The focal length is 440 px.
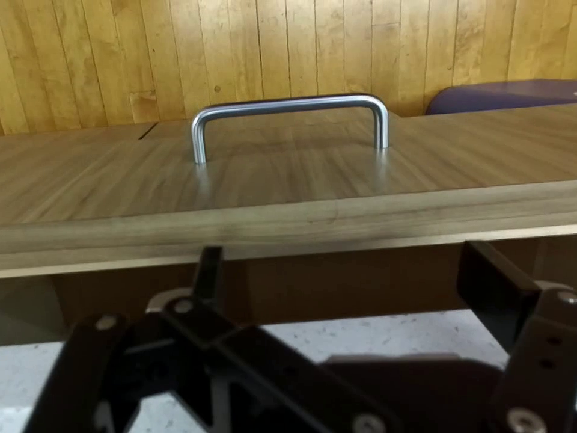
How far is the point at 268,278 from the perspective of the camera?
30.1 cm

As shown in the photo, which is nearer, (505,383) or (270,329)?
(505,383)

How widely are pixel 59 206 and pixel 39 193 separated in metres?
0.027

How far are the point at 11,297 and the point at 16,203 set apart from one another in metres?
0.080

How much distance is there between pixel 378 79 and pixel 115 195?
2.774 feet

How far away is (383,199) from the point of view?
7.13 inches

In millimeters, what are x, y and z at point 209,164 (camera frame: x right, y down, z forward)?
(-43, -28, 236)

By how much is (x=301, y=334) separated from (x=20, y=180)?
0.563 ft

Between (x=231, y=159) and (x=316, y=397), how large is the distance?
0.598 ft

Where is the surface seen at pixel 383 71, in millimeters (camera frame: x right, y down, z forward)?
(197, -304, 943)

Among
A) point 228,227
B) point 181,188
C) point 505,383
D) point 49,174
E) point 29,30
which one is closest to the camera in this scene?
point 505,383

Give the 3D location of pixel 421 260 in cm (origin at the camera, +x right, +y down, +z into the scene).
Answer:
(9.0, 3.0, 30.8)

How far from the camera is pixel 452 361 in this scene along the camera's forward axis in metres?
0.100

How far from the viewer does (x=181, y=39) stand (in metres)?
0.884

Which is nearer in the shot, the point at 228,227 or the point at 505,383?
the point at 505,383

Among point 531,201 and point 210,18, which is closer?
point 531,201

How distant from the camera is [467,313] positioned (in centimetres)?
18.8

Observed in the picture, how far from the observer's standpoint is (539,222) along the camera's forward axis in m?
0.191

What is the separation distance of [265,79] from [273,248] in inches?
31.58

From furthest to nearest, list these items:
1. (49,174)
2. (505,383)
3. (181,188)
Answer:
(49,174)
(181,188)
(505,383)

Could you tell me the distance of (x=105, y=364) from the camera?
3.62 inches

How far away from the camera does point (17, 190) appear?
211 millimetres

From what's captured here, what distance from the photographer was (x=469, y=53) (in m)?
0.944
